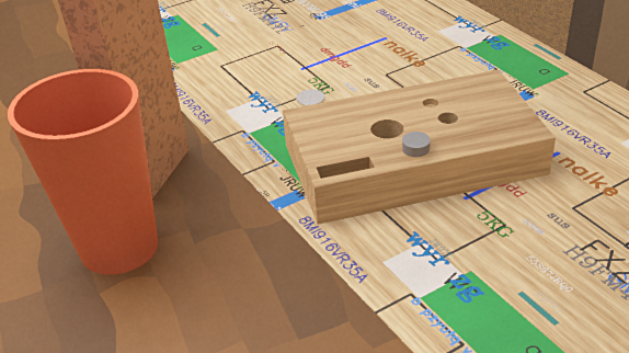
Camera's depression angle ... 38 degrees
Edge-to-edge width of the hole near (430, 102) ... 1 centimeter
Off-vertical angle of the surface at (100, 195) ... 6 degrees
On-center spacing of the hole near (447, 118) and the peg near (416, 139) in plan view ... 4 centimeters
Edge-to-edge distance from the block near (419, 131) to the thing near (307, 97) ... 4 centimeters
